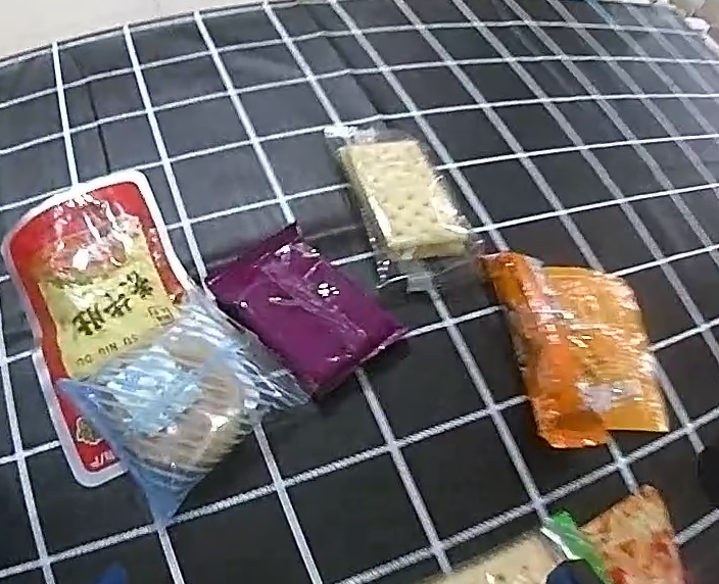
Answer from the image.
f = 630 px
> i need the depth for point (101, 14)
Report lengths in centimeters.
111.7 cm.
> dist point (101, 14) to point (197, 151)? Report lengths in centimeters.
102.2 cm.
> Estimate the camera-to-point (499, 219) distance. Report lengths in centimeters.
34.2 cm.
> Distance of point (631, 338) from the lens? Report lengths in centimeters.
30.7 cm.
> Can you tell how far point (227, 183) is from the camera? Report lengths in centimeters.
32.5 cm.
